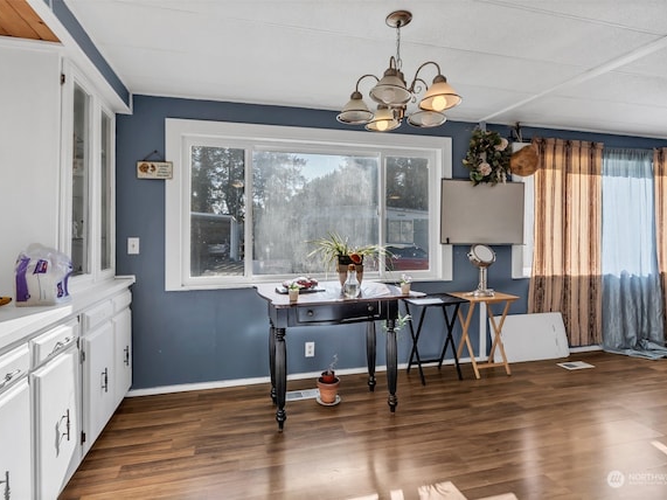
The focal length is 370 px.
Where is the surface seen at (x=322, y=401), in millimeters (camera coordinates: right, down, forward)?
(-81, 1123, 2737)

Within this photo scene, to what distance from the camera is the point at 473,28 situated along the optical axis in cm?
210

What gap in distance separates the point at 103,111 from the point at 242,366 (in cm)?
223

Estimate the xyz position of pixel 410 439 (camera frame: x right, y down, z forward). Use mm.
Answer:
(475, 1175, 2303)

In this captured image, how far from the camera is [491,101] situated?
3231 millimetres

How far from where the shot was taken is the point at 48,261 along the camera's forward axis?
1.65 meters

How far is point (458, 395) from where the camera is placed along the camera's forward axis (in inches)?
117

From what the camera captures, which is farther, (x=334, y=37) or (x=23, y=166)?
(x=334, y=37)

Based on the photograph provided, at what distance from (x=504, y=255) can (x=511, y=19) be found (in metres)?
2.40

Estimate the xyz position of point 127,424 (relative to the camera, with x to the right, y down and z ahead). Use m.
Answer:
(-1.39, 1.18, 2.44)

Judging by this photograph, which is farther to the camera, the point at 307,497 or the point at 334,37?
the point at 334,37

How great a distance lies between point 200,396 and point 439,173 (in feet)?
9.73

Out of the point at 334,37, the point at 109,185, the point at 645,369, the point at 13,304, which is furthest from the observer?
the point at 645,369

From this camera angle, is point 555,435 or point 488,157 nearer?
point 555,435

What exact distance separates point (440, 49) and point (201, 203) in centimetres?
213

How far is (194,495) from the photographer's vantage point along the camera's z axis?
178cm

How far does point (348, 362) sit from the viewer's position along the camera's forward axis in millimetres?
3381

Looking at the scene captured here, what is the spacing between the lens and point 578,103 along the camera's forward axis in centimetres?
334

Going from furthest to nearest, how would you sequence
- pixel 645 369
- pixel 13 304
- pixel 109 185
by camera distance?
1. pixel 645 369
2. pixel 109 185
3. pixel 13 304

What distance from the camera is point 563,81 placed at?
2852mm

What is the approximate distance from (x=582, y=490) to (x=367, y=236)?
2.32 metres

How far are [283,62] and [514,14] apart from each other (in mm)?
1372

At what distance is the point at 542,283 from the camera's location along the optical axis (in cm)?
395
